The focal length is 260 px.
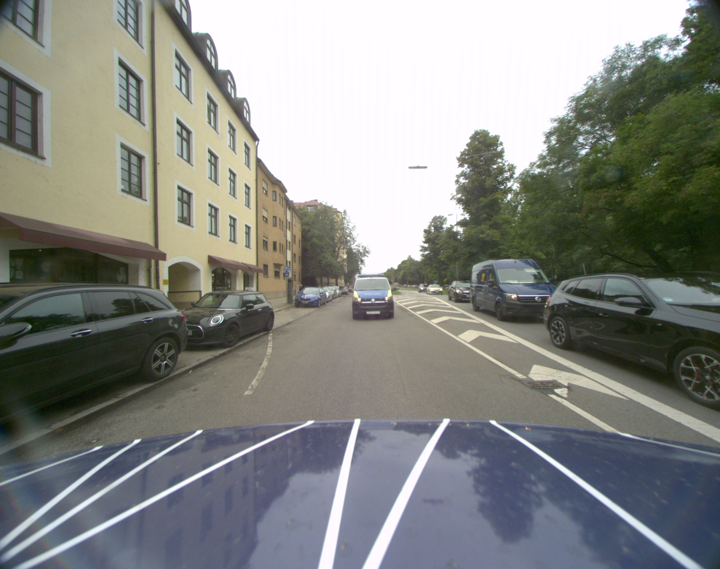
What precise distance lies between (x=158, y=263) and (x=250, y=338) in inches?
281

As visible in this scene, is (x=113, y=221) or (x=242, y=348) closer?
(x=242, y=348)

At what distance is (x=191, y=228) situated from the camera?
1430 cm

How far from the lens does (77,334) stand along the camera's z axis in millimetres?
3291

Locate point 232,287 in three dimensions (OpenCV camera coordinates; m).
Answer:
(-9.55, 0.27, 19.60)

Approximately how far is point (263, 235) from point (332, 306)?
1100 centimetres

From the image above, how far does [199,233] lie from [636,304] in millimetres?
18000

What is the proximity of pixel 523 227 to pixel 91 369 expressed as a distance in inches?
899

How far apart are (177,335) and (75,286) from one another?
7.10 metres

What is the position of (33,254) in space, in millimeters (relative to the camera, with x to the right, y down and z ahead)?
(-8970, -834, 7195)

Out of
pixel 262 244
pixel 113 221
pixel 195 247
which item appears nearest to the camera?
pixel 113 221

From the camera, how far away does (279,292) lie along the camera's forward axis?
30614 millimetres

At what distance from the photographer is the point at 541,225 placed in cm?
1787

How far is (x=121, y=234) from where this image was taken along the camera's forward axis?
989 centimetres

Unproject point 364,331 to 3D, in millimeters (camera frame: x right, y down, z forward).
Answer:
(143, 1668, 9283)

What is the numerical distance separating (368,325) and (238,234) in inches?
568

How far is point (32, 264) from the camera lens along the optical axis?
747 centimetres

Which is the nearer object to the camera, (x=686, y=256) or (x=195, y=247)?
(x=195, y=247)

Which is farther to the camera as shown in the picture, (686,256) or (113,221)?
(686,256)

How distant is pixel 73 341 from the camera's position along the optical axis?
3152 millimetres

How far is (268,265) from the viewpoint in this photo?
27018 millimetres

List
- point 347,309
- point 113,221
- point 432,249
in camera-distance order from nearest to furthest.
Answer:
1. point 113,221
2. point 347,309
3. point 432,249

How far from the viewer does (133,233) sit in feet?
34.3
